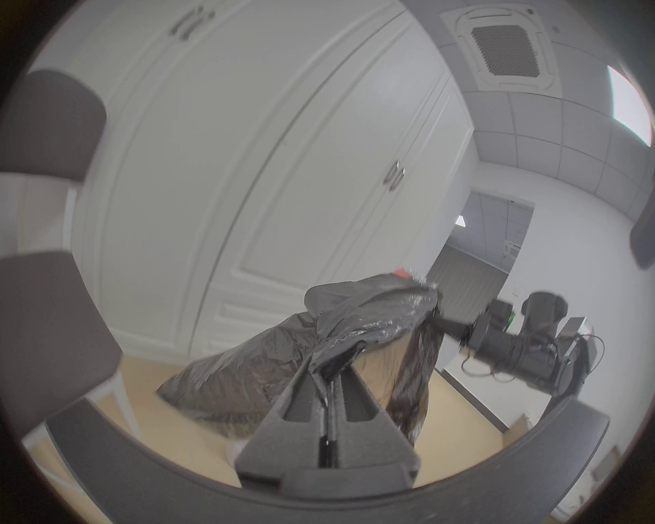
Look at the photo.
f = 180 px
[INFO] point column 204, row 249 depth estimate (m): 0.41
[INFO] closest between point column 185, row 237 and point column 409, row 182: point column 185, row 237
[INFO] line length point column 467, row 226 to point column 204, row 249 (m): 5.31
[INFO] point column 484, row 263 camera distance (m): 4.57
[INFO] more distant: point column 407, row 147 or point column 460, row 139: point column 460, row 139
